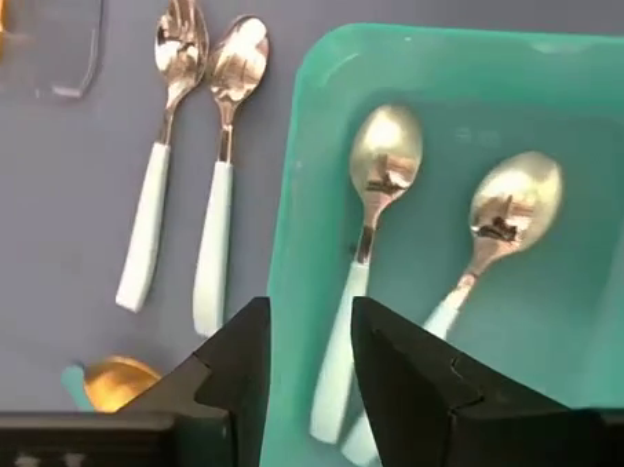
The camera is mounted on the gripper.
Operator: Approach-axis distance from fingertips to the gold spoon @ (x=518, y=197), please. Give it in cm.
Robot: 7.2 cm
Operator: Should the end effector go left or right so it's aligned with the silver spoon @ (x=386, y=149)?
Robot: Right
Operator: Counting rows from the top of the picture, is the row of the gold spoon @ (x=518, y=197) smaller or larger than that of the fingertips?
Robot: Smaller
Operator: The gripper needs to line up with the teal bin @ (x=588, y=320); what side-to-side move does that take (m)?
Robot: 0.111 m to the right
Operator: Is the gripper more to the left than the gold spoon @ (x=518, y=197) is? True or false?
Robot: True
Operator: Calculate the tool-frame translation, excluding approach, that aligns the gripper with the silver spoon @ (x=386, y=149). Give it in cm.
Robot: 3.4 cm to the right, 2.6 cm up
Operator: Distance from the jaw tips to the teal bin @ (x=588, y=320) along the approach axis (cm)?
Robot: 5.7 cm
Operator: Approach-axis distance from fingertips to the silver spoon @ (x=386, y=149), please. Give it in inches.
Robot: 3.6 in
